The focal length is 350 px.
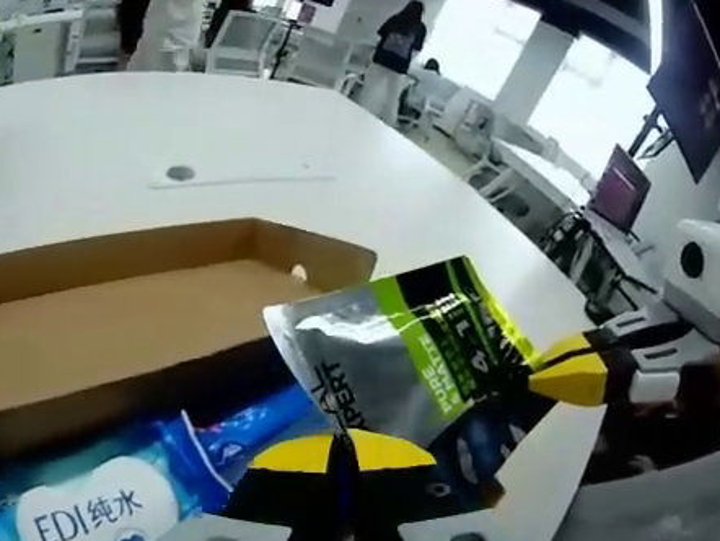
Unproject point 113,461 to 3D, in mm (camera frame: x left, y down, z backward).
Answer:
(131, 102, -128)

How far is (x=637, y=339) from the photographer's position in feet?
0.547

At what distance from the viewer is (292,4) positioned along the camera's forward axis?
2950 millimetres

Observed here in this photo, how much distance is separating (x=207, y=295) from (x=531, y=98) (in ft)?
17.527

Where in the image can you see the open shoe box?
(56, 300)

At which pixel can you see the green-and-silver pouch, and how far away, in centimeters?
(406, 357), 14.7 centimeters

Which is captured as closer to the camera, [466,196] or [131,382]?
[131,382]

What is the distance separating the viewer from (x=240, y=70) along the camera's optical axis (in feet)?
7.196

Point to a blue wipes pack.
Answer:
(88, 512)

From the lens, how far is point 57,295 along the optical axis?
19.0 cm

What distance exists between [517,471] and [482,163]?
2.344m

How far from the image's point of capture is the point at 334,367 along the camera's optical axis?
0.414ft

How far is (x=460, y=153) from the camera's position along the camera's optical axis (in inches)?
179.46

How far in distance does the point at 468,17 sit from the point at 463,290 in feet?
20.097

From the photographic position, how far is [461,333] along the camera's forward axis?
0.568 feet

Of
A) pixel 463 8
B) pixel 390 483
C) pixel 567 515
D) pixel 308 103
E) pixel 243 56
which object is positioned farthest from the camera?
pixel 463 8

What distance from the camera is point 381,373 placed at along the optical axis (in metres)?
0.137

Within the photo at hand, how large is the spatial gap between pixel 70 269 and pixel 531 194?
276.3cm

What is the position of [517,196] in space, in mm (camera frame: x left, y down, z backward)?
(-1219, -577, -2437)

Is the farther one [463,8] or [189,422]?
[463,8]
